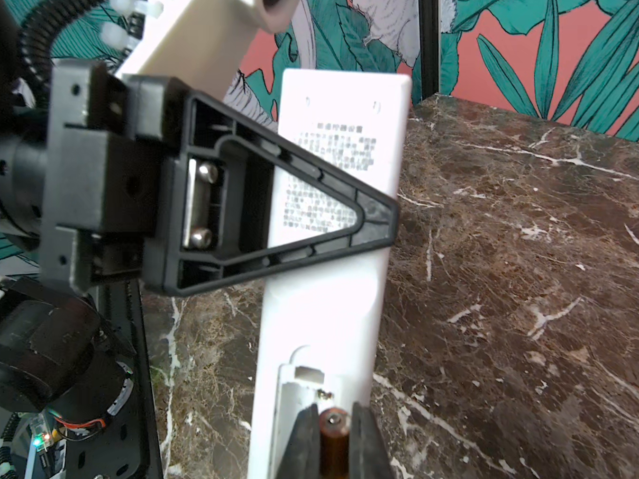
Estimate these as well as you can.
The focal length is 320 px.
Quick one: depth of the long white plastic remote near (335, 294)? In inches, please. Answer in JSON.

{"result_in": 4.8}

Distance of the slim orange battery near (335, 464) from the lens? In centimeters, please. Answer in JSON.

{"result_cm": 8.0}

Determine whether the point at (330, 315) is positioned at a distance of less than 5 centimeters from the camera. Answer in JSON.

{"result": false}

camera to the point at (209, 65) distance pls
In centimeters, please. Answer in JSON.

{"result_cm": 13.6}

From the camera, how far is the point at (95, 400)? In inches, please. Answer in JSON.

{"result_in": 12.7}

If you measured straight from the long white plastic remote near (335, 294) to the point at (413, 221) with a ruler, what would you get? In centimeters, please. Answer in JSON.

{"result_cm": 35.0}

